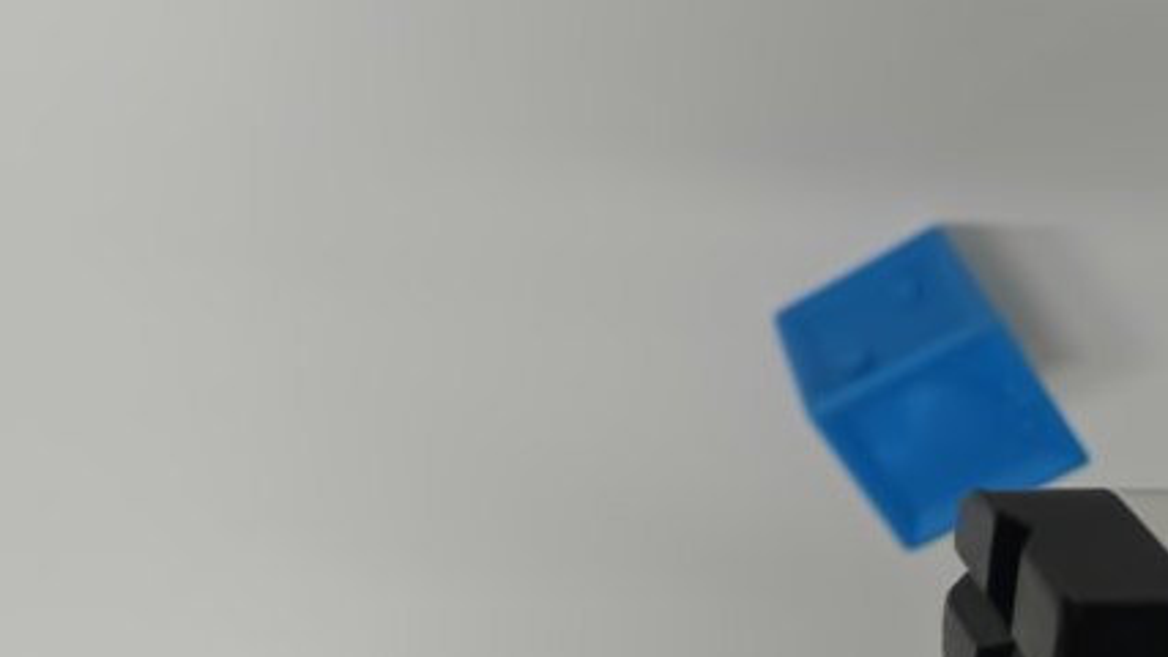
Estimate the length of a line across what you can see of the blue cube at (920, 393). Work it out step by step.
True span ≈ 5.6 cm
Opposite edges: (829, 448), (1018, 336)
Span in pixels = √((1018 - 829)² + (448 - 336)²) = 220 px
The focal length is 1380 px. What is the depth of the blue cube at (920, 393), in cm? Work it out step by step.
Distance = focal length × true span / span in pixels = 1380 × 5.6 / 220 = 35.1 cm
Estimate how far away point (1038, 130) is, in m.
0.387
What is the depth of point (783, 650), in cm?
46.1
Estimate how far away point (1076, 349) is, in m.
0.413
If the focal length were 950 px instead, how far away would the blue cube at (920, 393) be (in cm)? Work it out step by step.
Distance = focal length × true span / span in pixels = 950 × 5.6 / 220 = 24.2 cm
